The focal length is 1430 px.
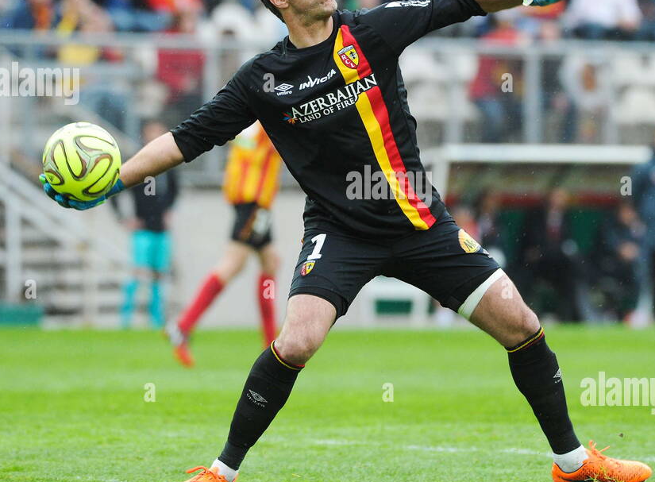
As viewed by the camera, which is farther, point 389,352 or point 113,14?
point 113,14

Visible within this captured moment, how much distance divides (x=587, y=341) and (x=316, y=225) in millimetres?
10313

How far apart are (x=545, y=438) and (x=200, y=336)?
9.58 meters

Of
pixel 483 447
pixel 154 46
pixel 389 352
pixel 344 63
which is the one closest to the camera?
pixel 344 63

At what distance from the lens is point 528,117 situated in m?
20.0

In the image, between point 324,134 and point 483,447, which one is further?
point 483,447

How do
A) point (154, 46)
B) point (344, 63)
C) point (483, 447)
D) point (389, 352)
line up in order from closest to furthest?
point (344, 63)
point (483, 447)
point (389, 352)
point (154, 46)

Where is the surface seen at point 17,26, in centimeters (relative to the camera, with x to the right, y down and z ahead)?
(-411, -284, 1908)

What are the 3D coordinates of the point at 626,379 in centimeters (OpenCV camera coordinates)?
(235, 109, 1115)

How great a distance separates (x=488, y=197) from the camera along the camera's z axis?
2034cm

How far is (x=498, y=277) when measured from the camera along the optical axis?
6.25 meters

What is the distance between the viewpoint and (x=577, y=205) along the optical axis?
70.7 ft

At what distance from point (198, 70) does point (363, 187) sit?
12954 millimetres

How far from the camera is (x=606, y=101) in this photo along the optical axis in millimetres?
20123

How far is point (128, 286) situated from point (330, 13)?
43.1ft

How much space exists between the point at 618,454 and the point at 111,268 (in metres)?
13.0

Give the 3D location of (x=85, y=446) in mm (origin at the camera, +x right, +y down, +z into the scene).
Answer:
(-1328, 1129, 7919)

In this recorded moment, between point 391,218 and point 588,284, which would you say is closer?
point 391,218

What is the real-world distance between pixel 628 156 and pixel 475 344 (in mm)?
5257

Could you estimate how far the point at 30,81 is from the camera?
18.7 metres

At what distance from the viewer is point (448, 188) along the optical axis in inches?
802

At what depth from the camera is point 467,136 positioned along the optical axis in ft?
65.0

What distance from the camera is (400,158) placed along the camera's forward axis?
640 cm
